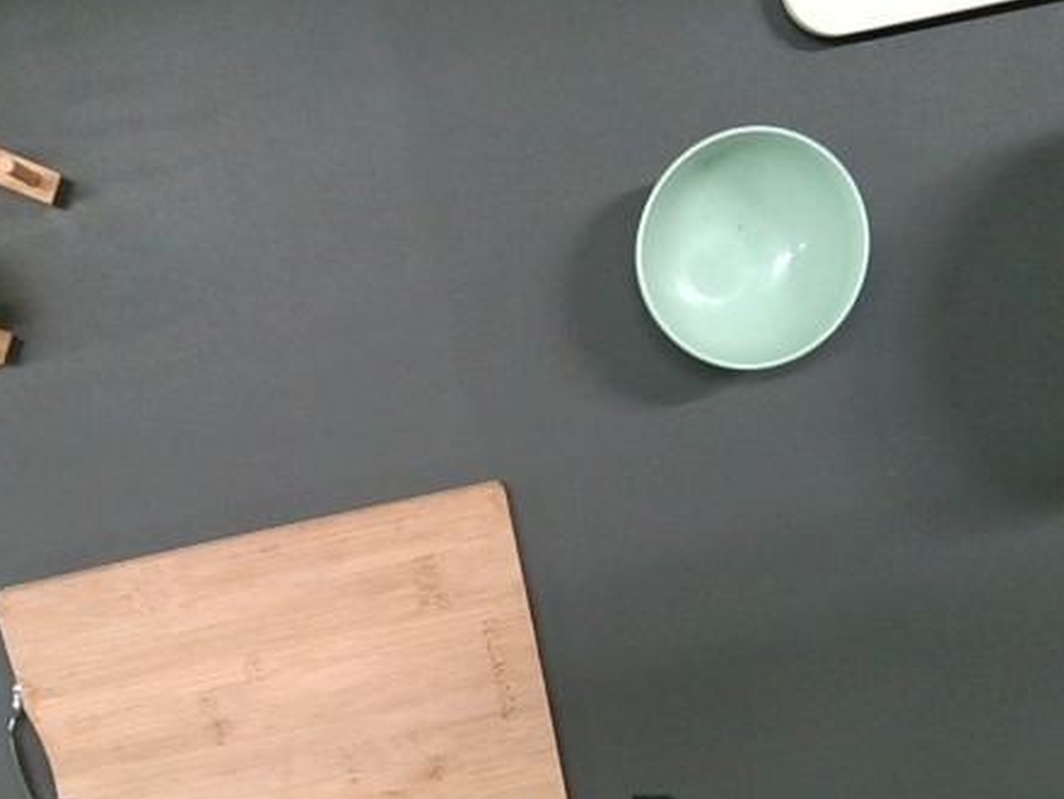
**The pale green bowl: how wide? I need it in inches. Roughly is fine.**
5 inches

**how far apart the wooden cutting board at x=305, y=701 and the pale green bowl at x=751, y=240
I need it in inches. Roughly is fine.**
16 inches

